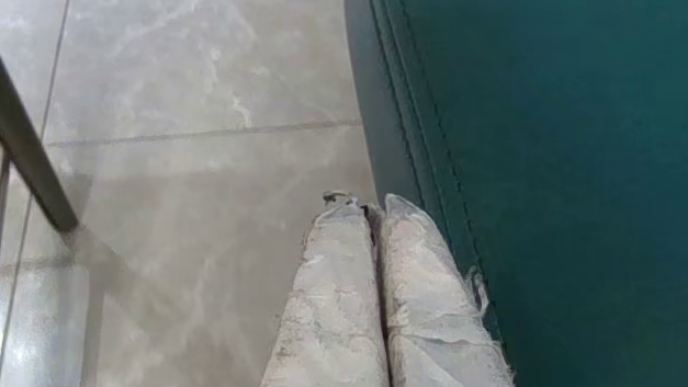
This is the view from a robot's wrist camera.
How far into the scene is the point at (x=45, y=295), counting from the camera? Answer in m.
0.838 m
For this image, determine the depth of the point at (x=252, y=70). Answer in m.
1.103 m
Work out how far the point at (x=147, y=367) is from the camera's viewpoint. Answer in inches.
30.6 in
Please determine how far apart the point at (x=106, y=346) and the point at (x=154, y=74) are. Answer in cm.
47.2 cm
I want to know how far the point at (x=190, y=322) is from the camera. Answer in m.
0.817 m
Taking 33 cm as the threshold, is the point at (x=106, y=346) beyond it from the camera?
yes
